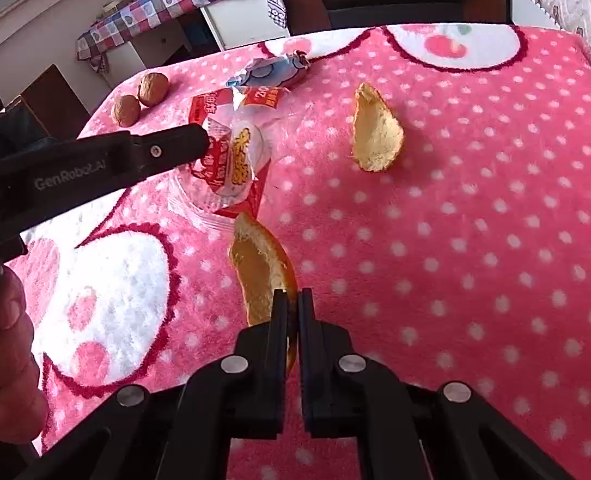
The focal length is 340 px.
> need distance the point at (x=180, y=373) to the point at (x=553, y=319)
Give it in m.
Roughly 0.162m in a straight line.
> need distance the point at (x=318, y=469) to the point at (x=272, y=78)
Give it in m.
Roughly 0.246m in a straight line.
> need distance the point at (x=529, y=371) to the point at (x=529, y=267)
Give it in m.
Roughly 0.045m in a straight line.
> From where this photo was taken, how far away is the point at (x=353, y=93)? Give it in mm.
Close to 218mm.
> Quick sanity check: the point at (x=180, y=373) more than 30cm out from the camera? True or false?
false
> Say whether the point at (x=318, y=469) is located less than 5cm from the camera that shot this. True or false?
false
